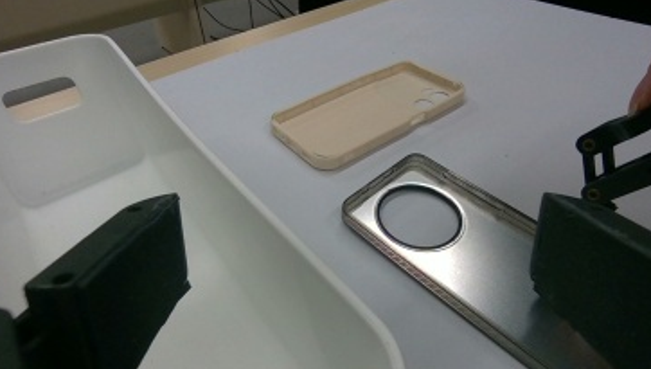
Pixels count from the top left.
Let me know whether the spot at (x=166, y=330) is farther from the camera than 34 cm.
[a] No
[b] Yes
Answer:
a
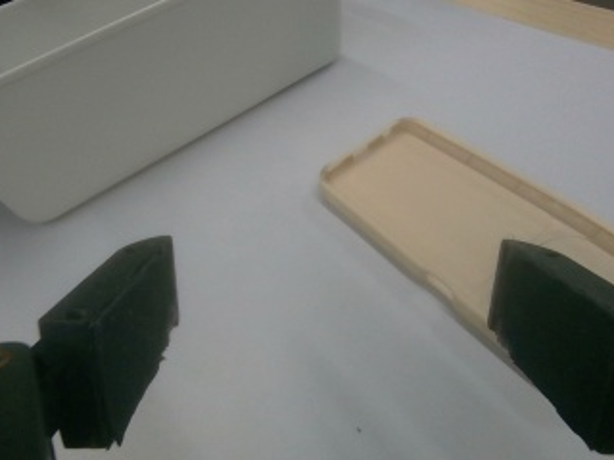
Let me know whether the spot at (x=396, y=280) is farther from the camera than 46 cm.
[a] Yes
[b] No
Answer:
b
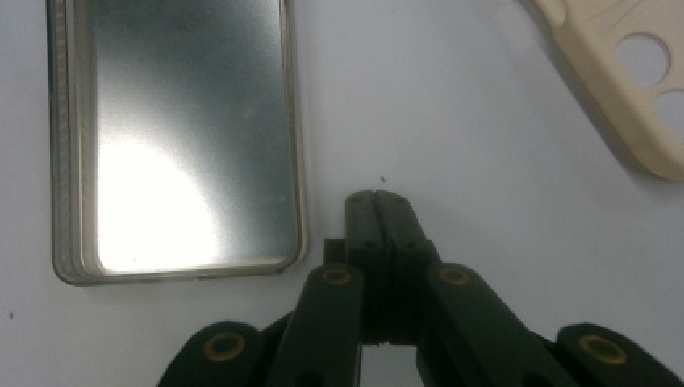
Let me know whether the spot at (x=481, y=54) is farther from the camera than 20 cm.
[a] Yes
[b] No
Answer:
b
